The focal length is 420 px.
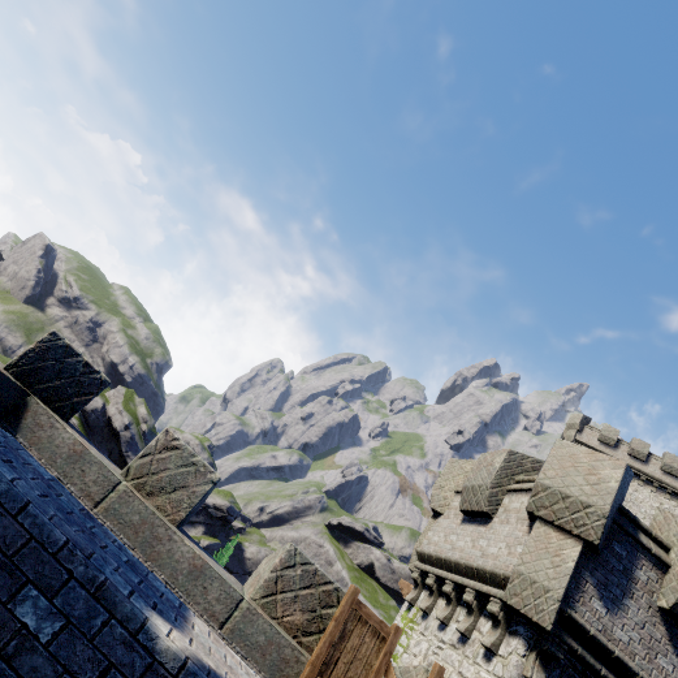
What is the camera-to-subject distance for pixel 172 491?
7.21 m

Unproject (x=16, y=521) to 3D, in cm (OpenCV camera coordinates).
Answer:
(-239, 134, 308)

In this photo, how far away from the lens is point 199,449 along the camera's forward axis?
6791 cm

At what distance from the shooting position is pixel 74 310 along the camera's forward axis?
77.2m

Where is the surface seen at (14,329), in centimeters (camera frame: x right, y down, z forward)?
(-5329, -152, 6722)

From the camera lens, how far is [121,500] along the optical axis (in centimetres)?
672

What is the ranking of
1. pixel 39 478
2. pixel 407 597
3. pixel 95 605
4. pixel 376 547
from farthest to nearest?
1. pixel 376 547
2. pixel 407 597
3. pixel 39 478
4. pixel 95 605

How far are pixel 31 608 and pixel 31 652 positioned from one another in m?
0.26

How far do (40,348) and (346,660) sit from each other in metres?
7.12

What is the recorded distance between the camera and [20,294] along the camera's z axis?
240 feet

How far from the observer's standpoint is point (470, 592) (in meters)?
9.61

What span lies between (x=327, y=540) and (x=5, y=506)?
70365 millimetres

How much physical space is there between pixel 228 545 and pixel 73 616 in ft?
185

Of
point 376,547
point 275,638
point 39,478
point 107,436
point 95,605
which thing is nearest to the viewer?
point 95,605

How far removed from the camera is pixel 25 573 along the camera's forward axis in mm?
2997

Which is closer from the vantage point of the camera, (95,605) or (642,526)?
(95,605)

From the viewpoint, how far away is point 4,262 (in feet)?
253

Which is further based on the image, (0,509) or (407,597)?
(407,597)

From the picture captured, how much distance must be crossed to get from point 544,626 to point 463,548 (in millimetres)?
3056

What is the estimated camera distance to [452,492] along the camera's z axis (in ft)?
44.3

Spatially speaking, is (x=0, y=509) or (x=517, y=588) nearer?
(x=0, y=509)

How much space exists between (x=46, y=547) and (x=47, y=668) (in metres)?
0.75

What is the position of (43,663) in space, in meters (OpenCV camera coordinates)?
(-2.00, 2.19, 2.86)
